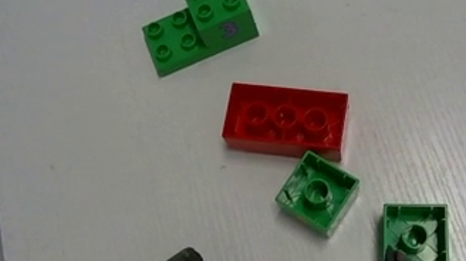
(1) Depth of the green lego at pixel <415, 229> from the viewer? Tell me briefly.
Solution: The distance between the lens and the green lego at pixel <415, 229> is 27.9 centimetres.
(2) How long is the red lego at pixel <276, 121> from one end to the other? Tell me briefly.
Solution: The longest visible dimension of the red lego at pixel <276, 121> is 6.3 centimetres.
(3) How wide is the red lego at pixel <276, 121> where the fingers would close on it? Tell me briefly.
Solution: The red lego at pixel <276, 121> is roughly 3.5 centimetres across.
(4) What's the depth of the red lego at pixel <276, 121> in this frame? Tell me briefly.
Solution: Looking through the camera, the red lego at pixel <276, 121> is about 29.5 centimetres away.
